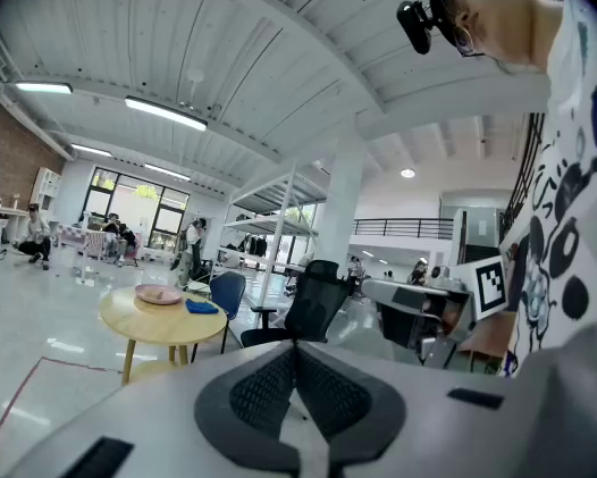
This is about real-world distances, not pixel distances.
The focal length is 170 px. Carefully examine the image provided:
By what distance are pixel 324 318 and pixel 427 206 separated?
24.073 ft

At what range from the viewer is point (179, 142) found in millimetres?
3011

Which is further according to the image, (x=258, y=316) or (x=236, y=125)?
(x=236, y=125)

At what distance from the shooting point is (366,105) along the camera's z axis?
1673 millimetres

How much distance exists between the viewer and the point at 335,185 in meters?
1.79

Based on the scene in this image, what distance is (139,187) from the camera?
4157mm

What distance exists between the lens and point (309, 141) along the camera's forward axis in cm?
250.3

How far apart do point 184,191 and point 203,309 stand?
5.72 m

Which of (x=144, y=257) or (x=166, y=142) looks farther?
(x=144, y=257)

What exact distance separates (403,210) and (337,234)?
21.887ft

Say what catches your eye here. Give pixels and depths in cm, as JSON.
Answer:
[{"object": "sponge", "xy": [201, 305], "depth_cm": 79.0}, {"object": "plate", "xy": [159, 294], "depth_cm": 67.1}]

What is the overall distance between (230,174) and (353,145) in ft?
11.73

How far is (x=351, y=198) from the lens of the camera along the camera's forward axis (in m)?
1.75

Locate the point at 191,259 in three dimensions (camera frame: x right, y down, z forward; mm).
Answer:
(-2132, 374, 3049)

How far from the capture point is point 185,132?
2.66m

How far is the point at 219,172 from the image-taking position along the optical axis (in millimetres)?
4244

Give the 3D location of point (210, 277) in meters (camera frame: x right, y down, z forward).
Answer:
(-1.642, 0.701, 2.920)

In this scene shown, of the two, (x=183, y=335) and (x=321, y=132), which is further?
(x=321, y=132)
